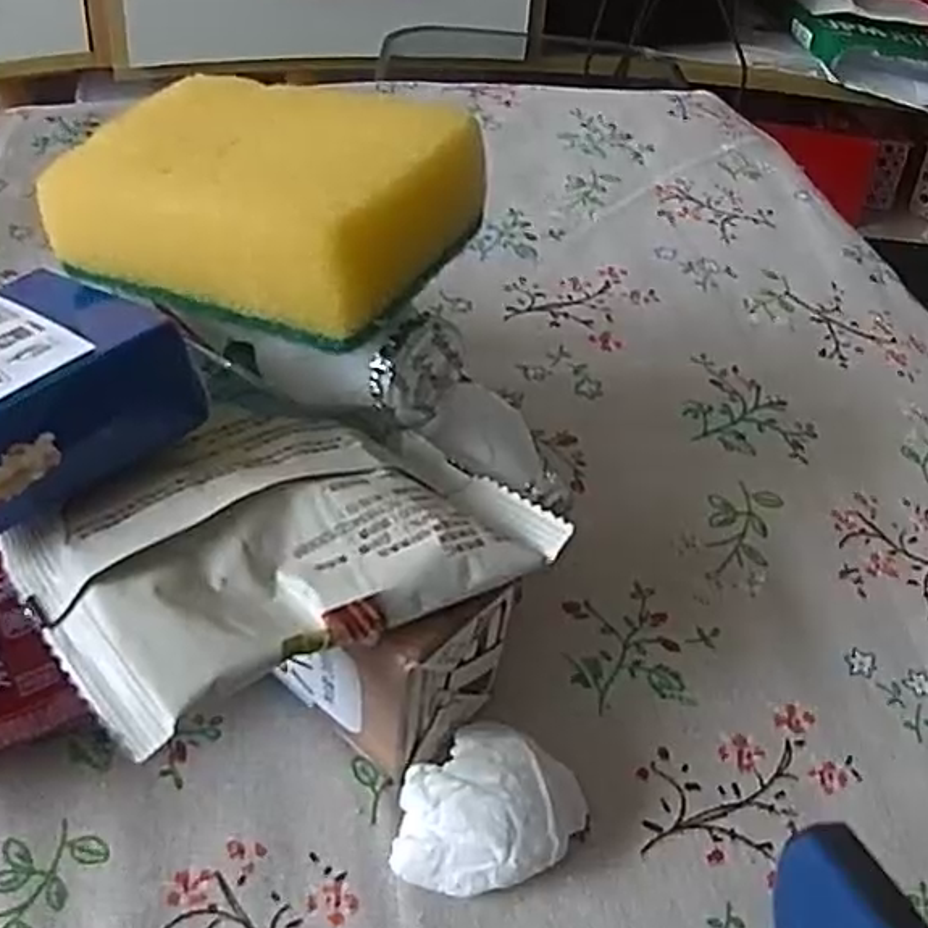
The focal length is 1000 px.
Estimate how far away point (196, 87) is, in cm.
22.1
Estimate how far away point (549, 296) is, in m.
0.351
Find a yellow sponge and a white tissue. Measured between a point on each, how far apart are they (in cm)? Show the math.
Yellow sponge: pixel (271, 209), depth ~ 17.6 cm
White tissue: pixel (486, 820), depth ~ 19.6 cm
Gap in the image plane ~ 12.5 cm
Depth gap = 19.6 - 17.6 = 2.0 cm
Straight-line distance = sqrt(gap in the image plane**2 + depth gap**2) = sqrt(12.5**2 + 2.0**2) = 12.7 cm
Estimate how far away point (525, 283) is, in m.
0.357
